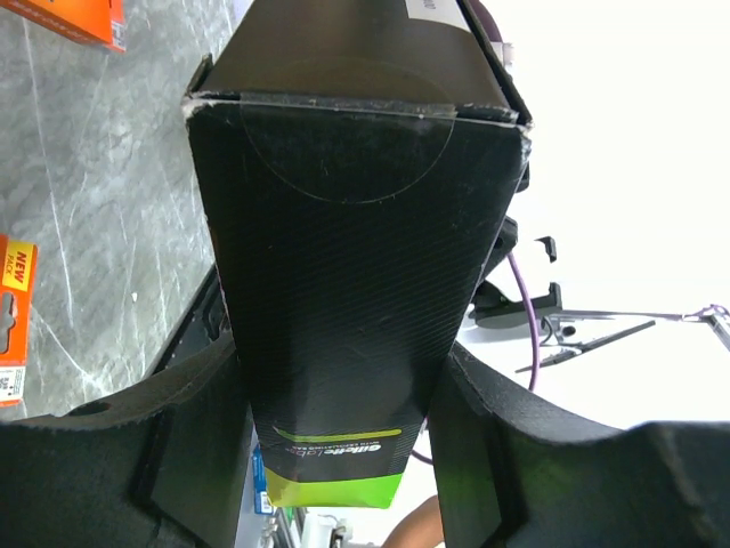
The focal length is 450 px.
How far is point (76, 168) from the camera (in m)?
0.338
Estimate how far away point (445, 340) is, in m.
0.108
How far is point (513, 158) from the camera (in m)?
0.073
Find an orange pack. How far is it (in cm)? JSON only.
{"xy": [18, 256], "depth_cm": 26.3}
